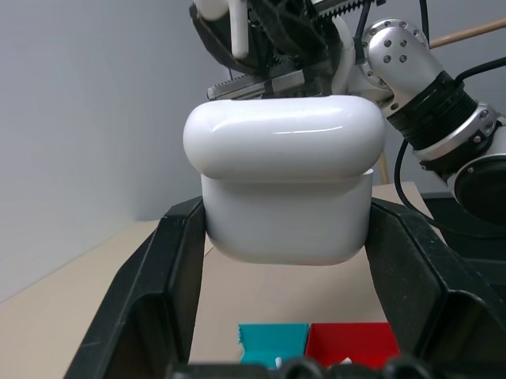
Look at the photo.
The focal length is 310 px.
The width of the case at 285,190 is 2 in.
